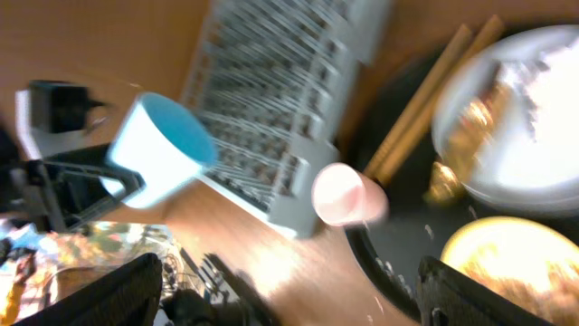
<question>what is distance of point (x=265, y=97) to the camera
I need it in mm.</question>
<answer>The camera is 645 millimetres from point (x=265, y=97).</answer>
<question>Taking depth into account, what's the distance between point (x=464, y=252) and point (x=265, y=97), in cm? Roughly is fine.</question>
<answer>Estimated: 47 centimetres.</answer>
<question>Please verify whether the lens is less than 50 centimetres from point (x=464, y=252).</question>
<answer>Yes</answer>
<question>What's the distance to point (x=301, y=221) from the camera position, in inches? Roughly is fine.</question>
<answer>It's 19 inches away.</answer>
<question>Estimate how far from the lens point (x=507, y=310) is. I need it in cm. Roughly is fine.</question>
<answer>6 centimetres from the camera.</answer>
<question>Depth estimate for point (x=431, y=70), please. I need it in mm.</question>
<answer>I'd estimate 401 millimetres.</answer>
